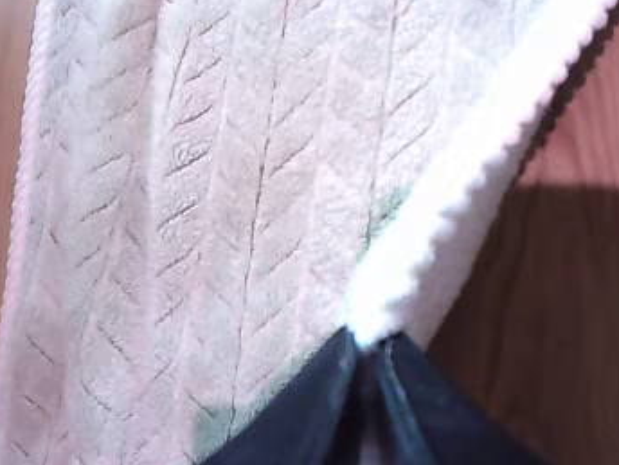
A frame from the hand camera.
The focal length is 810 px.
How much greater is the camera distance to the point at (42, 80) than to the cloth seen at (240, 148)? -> 5.3 centimeters.
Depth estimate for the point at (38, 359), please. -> 31.4 centimeters.
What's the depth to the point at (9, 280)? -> 32.9 centimeters.
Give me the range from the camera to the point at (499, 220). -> 23.8 centimeters.
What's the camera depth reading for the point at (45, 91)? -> 33.9 centimeters.
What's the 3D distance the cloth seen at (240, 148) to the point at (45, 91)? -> 10.3 centimeters.
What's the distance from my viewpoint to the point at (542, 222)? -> 23.3 centimeters.
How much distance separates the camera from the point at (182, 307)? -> 28.8 centimeters.
